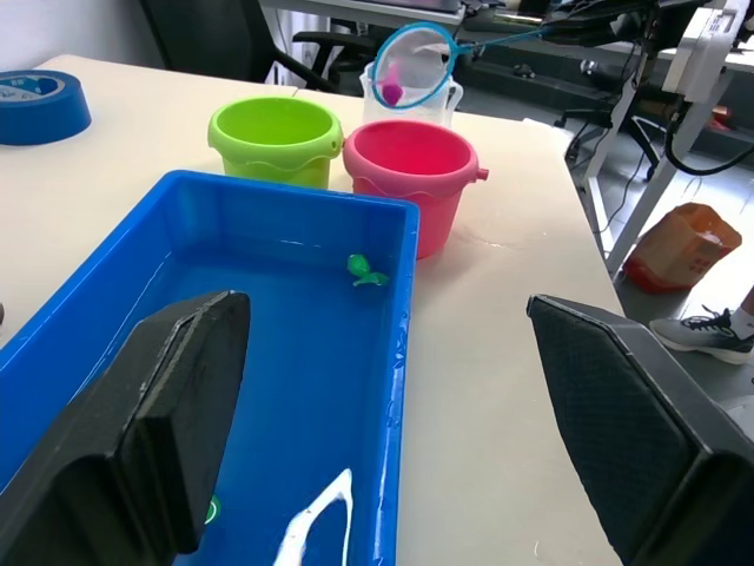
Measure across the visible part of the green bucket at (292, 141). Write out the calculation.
Actual size: about 11.7 cm
Edges: (208, 129), (340, 148)
Apparent size = sqrt((340 - 208)^2 + (148 - 129)^2) = 133 px
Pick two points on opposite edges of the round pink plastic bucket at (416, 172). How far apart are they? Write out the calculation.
Actual size: about 11.9 cm
Edges: (369, 123), (455, 213)
Apparent size = sqrt((455 - 369)^2 + (213 - 123)^2) = 124 px
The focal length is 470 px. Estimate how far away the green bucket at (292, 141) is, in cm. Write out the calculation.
Distance from the camera = focal length * actual size / apparent size = 470 * 11.7 / 133 = 41.3 cm
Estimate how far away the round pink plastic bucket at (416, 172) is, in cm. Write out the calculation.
Distance from the camera = focal length * actual size / apparent size = 470 * 11.9 / 124 = 45.1 cm
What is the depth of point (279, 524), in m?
0.234
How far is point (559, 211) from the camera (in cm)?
54.4
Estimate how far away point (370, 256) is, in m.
0.382
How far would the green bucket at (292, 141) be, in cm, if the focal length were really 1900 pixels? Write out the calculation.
Distance from the camera = focal length * actual size / apparent size = 1900 * 11.7 / 133 = 167.1 cm
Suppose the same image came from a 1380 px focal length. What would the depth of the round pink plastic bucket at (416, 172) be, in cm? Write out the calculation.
Distance from the camera = focal length * actual size / apparent size = 1380 * 11.9 / 124 = 132.4 cm
